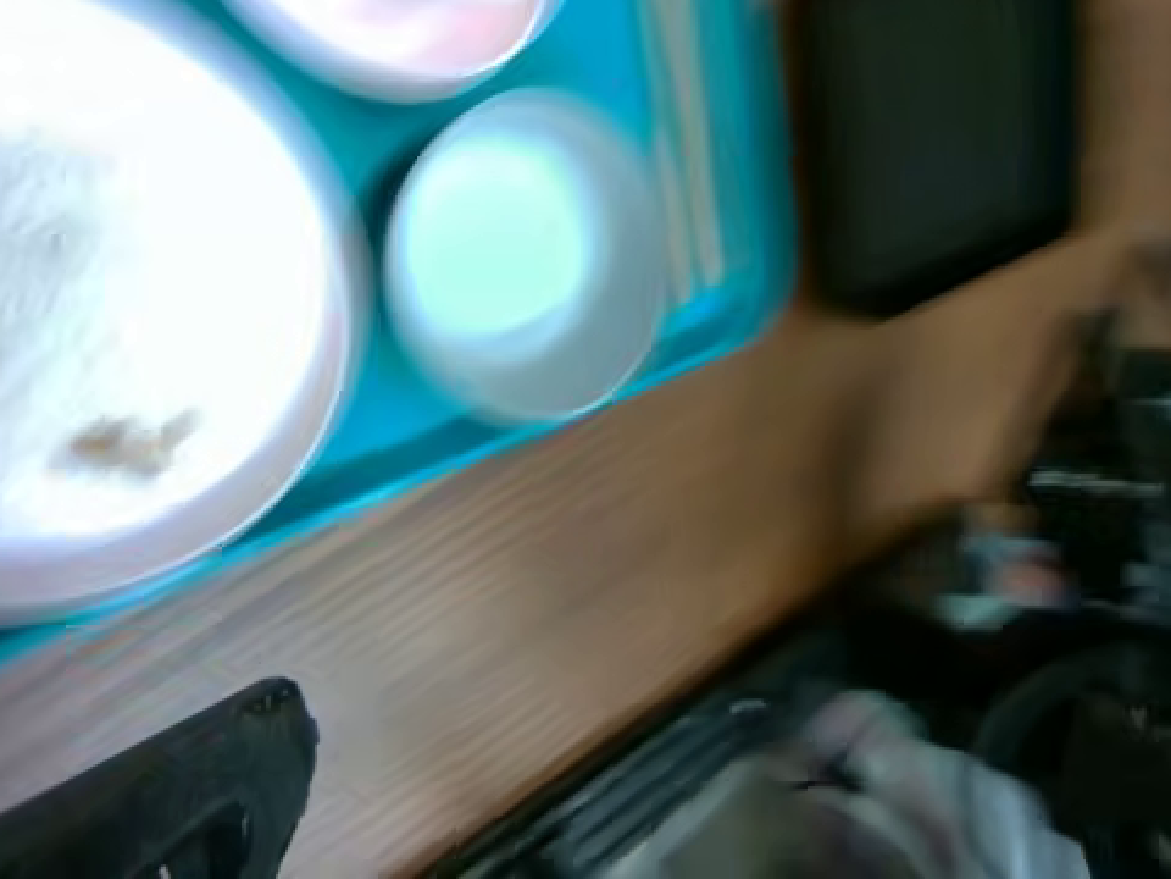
Imagine sliding the teal tray near (406, 438) to where the white bowl near (525, 230) is: how far left/right, up/down and forward/back does it go, by the camera's axes? In centimetres, please. Use signs: + is right and down and forward. -> +4.6, -8.4, +0.7
Fingers open to 28 centimetres. Is the white bowl near (525, 230) too wide for them? True or false? -> false
